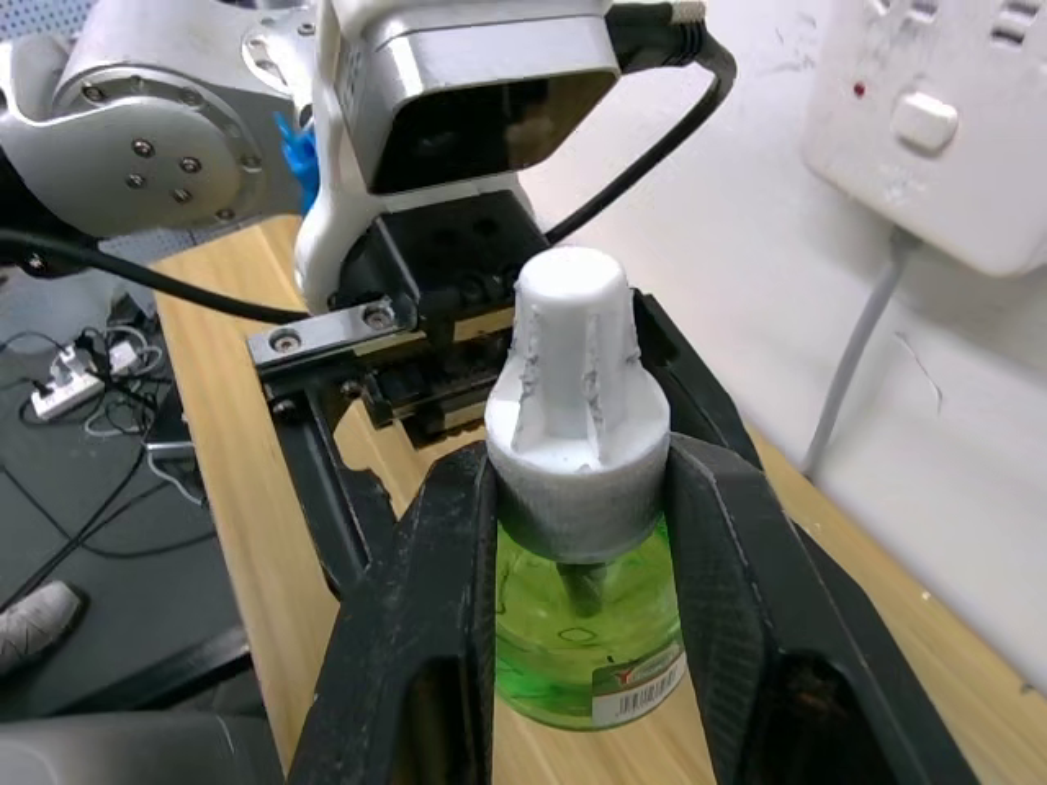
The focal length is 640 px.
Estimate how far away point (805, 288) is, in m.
0.316
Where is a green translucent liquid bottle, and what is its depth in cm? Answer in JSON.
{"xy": [591, 650], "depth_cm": 10.4}
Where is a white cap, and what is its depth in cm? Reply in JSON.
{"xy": [576, 409], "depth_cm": 8.4}
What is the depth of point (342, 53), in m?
0.105
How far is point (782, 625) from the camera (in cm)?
6.0
